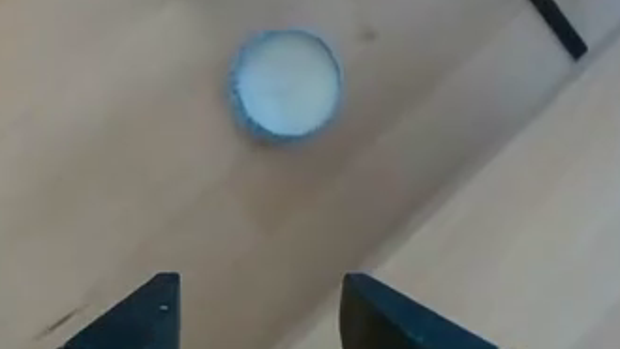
Query: the depth at pixel [49, 8] in millimetres? Roughly is fine.
Result: 320 millimeters
Query: Pixel [455, 30] — depth in millimetres? Roughly is fine.
Result: 396 millimeters
Query: What's the depth of pixel [307, 186] in this frame in millimetres? Roughly is fine.
Result: 368 millimeters
Query: Give me the range from the camera to pixel [91, 115]. Answer in millimetres. Roughly is fine.
Result: 328 millimeters
